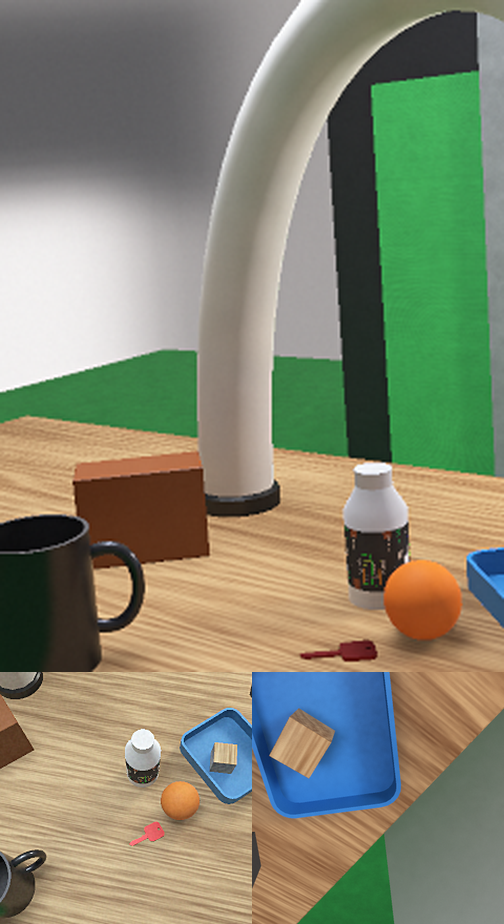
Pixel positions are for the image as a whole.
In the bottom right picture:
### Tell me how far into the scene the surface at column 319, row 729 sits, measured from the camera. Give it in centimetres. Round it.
Approx. 22 centimetres

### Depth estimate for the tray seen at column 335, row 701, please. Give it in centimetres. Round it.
Approx. 23 centimetres

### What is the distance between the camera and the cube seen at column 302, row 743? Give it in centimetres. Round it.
Approx. 21 centimetres

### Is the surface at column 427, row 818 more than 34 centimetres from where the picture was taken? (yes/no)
Yes

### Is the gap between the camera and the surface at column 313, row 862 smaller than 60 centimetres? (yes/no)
Yes

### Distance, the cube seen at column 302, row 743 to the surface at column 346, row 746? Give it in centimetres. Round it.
Approx. 5 centimetres

